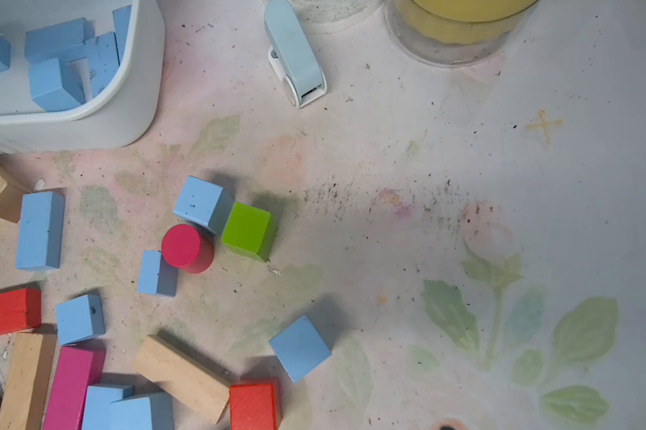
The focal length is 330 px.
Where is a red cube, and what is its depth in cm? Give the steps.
Pixel: (255, 395)
Edges: (230, 408), (281, 406)
Size in pixels = √((281 − 230)² + (408 − 406)²) = 51 px
Physical size ≈ 3.3 cm
Distance = focal length × physical size ÷ size in pixels = 330 × 3.3 ÷ 51 = 21.4 cm
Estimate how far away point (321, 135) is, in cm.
27.5
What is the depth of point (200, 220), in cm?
24.3
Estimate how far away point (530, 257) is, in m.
0.237
